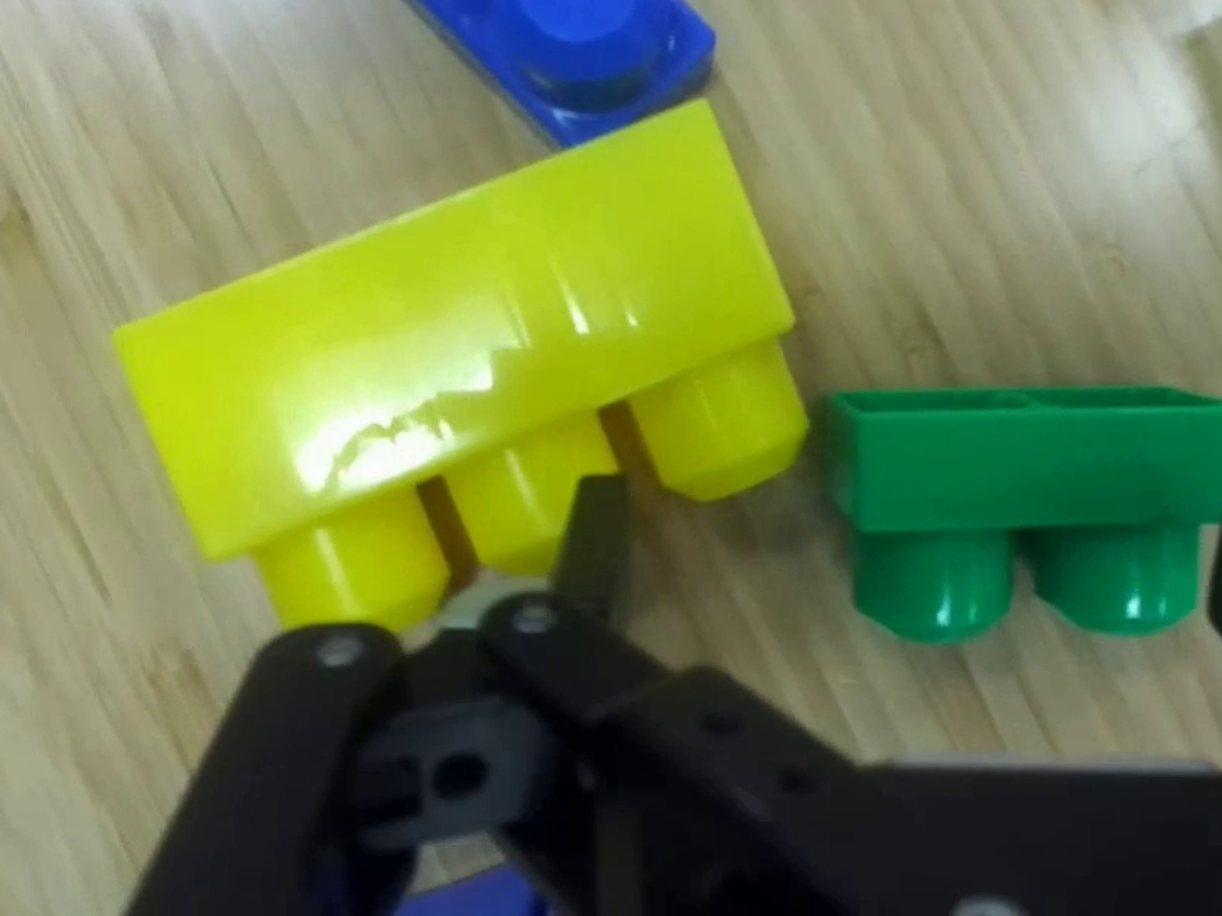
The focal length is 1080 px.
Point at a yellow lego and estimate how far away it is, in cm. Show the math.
Pixel: (417, 356)
Edges: (184, 508), (776, 275)
Apparent span = √((776 - 184)² + (508 - 275)²) = 636 px
Actual span ≈ 9.3 cm
Distance from the camera = focal length · actual span / apparent span = 1080 · 9.3 / 636 = 15.8 cm
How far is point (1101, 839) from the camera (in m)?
0.088
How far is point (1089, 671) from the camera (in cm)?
19.9
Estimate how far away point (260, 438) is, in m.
0.158
